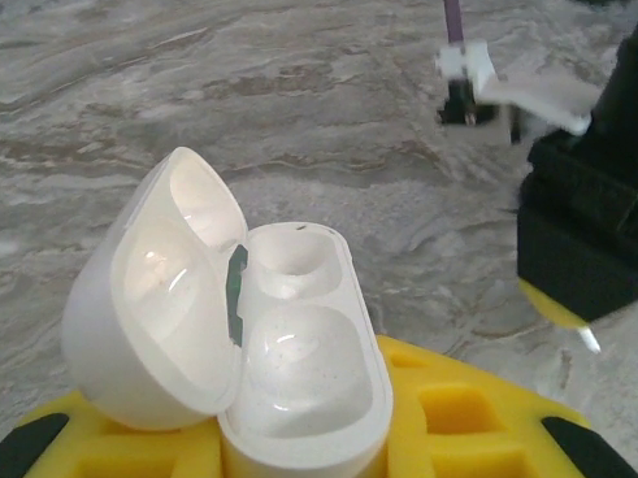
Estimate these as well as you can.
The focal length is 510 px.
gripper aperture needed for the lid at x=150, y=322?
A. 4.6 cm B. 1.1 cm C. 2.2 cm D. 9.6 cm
C. 2.2 cm
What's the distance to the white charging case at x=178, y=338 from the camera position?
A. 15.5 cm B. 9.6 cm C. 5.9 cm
C. 5.9 cm
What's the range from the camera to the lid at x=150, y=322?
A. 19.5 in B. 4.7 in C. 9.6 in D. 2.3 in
D. 2.3 in
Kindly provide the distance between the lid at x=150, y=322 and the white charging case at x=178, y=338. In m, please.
0.004 m.
